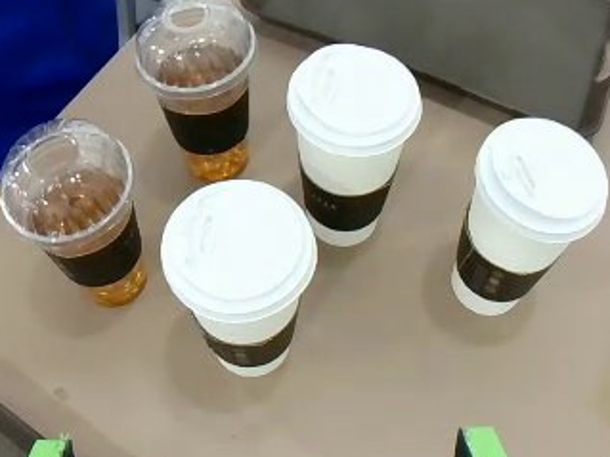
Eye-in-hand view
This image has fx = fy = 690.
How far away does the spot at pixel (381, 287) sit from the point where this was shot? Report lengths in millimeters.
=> 566 millimeters.
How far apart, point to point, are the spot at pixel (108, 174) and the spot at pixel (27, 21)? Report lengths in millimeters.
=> Estimated: 335 millimeters.
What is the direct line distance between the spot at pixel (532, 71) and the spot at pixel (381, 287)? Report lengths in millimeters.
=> Around 296 millimeters.
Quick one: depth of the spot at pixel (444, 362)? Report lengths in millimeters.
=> 535 millimeters.
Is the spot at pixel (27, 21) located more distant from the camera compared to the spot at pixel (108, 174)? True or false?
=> True
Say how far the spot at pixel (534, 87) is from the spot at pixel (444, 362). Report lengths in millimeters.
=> Straight line: 308 millimeters.
